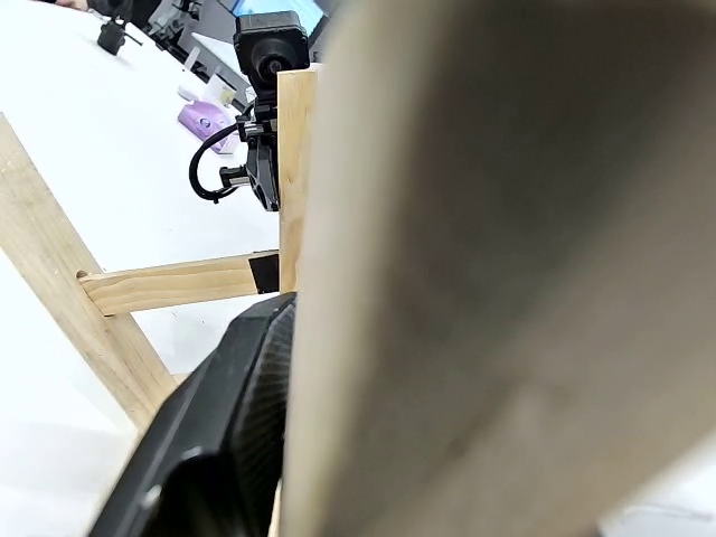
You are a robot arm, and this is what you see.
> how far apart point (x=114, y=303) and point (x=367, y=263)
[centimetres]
I get 23.0 cm.
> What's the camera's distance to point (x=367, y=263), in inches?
Maybe 2.5 in.
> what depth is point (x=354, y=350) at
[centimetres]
Somewhere near 6.1 cm.
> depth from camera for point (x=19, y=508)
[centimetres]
It's about 18.5 cm away.
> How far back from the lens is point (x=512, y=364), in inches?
That's 2.5 in.
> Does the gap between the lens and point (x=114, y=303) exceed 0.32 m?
no
